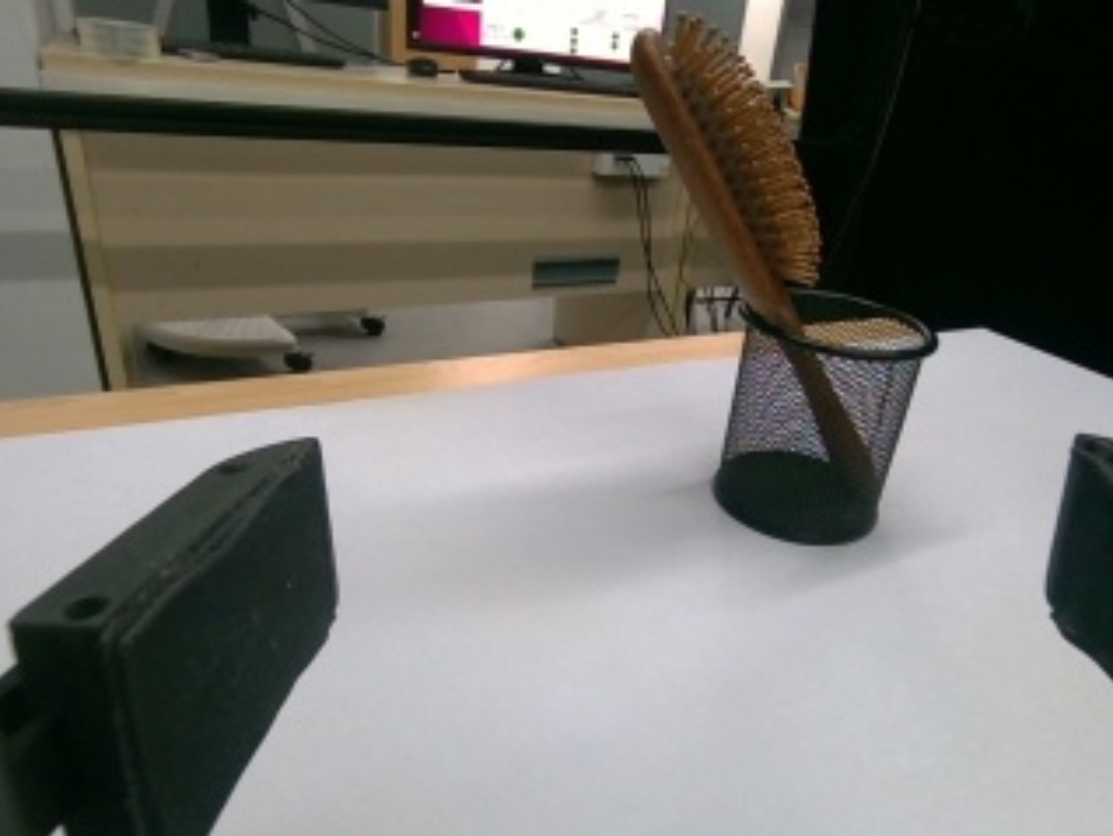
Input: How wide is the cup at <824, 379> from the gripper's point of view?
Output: 7.5 centimetres
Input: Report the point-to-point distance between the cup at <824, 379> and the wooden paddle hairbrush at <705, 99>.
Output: 12.2 centimetres
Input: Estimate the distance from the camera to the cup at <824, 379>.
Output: 32.0 centimetres
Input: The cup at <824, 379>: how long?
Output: 12.4 centimetres
